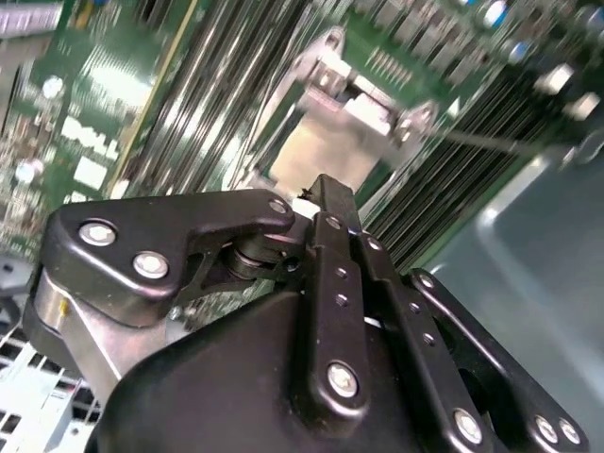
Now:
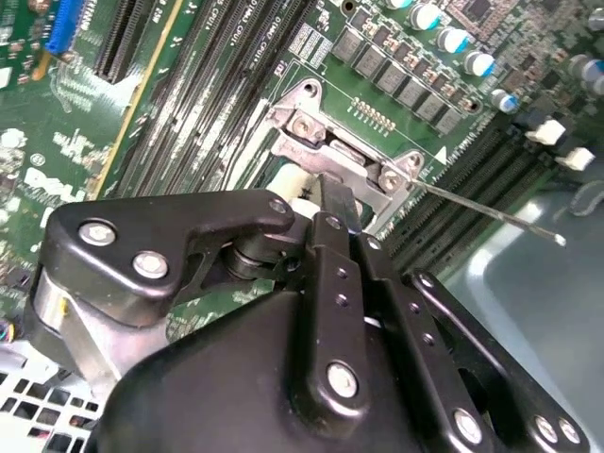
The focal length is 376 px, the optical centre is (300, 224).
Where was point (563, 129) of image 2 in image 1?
[569, 76]
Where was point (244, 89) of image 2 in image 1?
[271, 40]
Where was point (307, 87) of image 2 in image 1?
[329, 38]
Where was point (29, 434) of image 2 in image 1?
[57, 386]
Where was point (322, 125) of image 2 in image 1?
[342, 78]
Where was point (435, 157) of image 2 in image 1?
[448, 108]
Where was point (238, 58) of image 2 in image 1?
[266, 10]
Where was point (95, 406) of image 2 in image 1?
hidden
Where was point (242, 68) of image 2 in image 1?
[269, 20]
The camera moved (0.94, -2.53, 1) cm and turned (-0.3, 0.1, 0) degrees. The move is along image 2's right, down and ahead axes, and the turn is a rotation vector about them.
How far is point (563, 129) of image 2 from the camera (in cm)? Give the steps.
Same point in image 1: (569, 76)
Lens distortion: small
With the camera's turn undone = (569, 76) rotated by (0.3, -0.1, 0) degrees = (569, 74)
Shift in y = 74 - 129 = -55 px
Pixels from centre = 74 - 224 = -150 px
Depth = (focal length * move down - pixels from centre * move ahead) / shift = (376 * (-2.53) - (-150) * 1) / (-55) = (-951.28 - (-150)) / (-55) = -801.28 / (-55) = 14.6 cm
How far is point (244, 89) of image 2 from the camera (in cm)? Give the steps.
Same point in image 1: (271, 40)
Lens distortion: small
With the camera's turn undone = (271, 40) rotated by (0.3, -0.1, 0) degrees = (270, 38)
Shift in y = 38 - 89 = -51 px
Pixels from centre = 38 - 224 = -186 px
Depth = (focal length * move down - pixels from centre * move ahead) / shift = (376 * (-2.53) - (-186) * 1) / (-51) = (-951.28 - (-186)) / (-51) = -765.28 / (-51) = 15.0 cm
